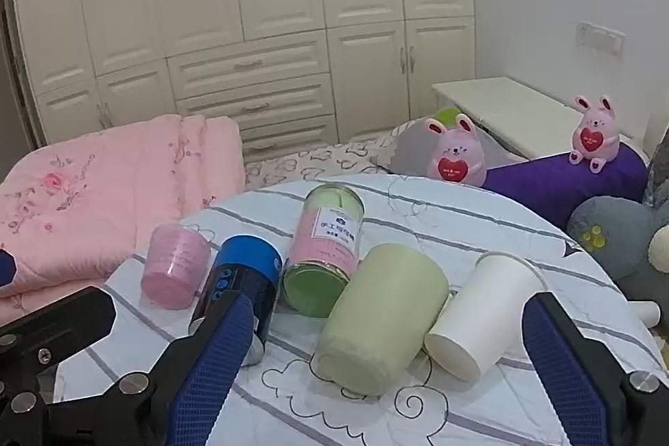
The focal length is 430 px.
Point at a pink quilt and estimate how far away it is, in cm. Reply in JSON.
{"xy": [75, 208], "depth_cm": 87.6}
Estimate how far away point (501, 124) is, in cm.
139.2
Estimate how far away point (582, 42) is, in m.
1.36
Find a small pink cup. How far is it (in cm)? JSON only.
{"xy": [178, 258], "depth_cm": 37.3}
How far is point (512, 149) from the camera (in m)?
1.29
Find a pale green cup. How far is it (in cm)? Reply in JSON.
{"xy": [394, 295], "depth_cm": 30.1}
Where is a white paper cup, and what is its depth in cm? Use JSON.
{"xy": [479, 323], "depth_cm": 28.4}
